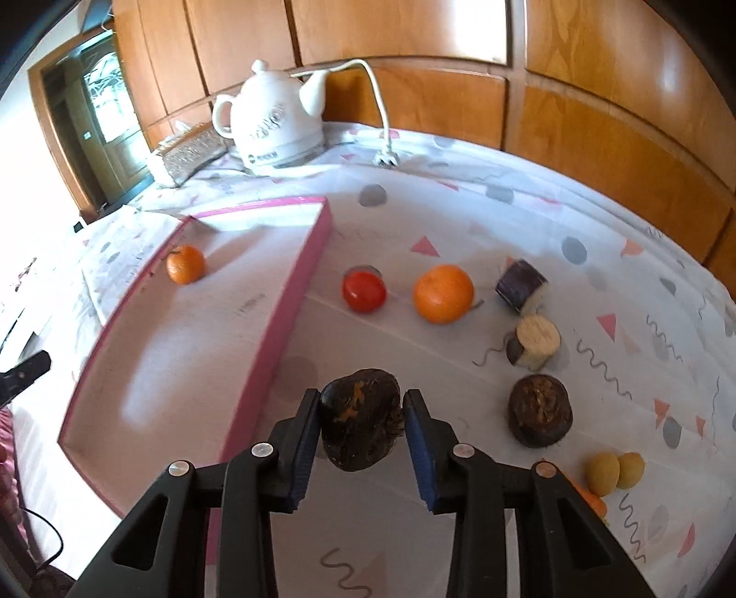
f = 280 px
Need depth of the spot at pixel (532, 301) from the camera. The spot at pixel (532, 301) is at a depth of 17.2 cm.
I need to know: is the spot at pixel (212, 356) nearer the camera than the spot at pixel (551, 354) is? no
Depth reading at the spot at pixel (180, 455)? Relative to the camera, the spot at pixel (180, 455) sits at a depth of 14.0 cm.
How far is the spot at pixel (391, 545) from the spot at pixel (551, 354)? The 3D distance between the spot at pixel (391, 545) and the spot at pixel (551, 354) comes to 14.1 cm.
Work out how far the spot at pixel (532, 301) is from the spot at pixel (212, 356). Straight-line distance, the spot at pixel (532, 301) to the spot at pixel (212, 356): 23.1 cm.
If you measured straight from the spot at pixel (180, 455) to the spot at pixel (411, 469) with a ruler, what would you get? The distance from the spot at pixel (180, 455) to the spot at pixel (411, 469) is 14.3 cm.
